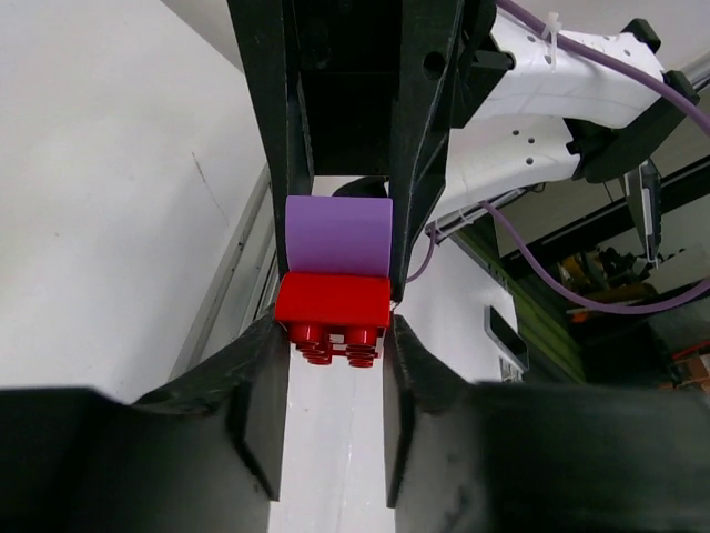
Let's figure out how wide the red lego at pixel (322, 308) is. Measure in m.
~0.032 metres.

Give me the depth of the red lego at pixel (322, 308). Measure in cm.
~12.5 centimetres.

